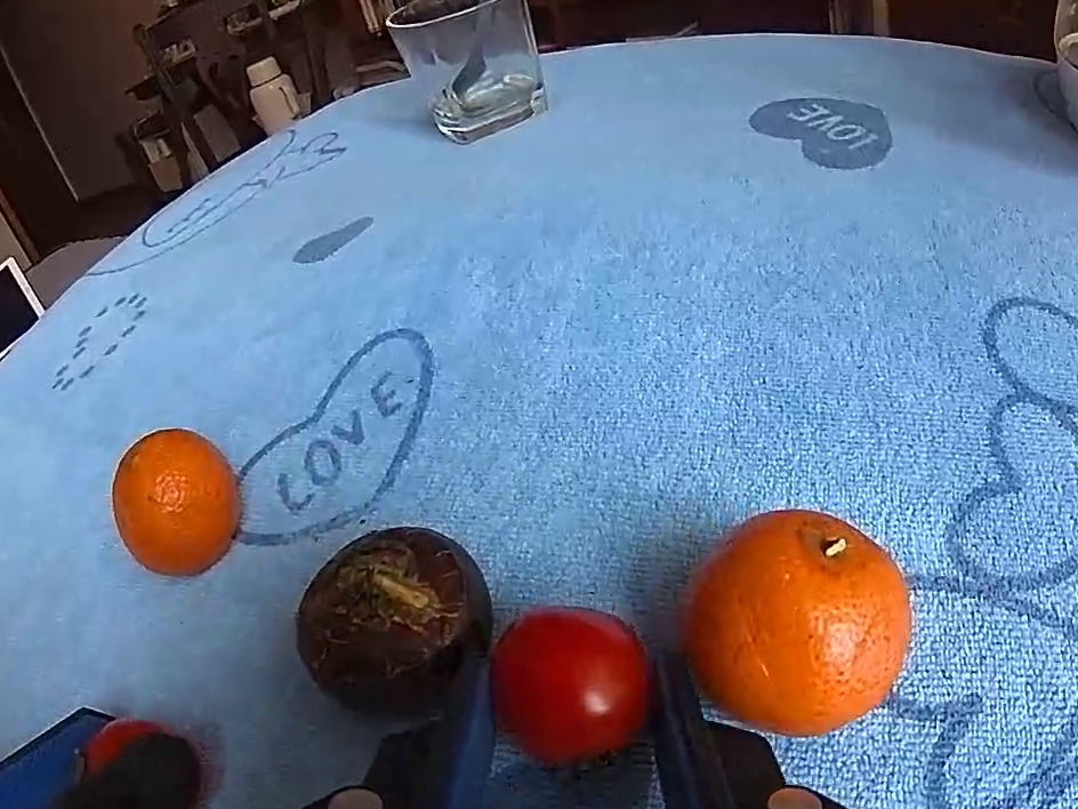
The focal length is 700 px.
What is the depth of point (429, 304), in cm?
22.4
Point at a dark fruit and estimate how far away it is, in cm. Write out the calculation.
Pixel: (394, 615)
Edge pixels: (332, 695), (458, 544)
Span in pixels = sqrt((458 - 332)**2 + (695 - 544)**2) = 197 px
Actual span ~ 3.9 cm
Depth = focal length * actual span / span in pixels = 700 * 3.9 / 197 = 13.9 cm
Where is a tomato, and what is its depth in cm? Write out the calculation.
Pixel: (572, 677)
Edge pixels: (492, 686), (650, 686)
Span in pixels = 650 - 492 = 158 px
Actual span ~ 2.6 cm
Depth = focal length * actual span / span in pixels = 700 * 2.6 / 158 = 11.5 cm
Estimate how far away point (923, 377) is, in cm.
15.8
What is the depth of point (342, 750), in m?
0.135
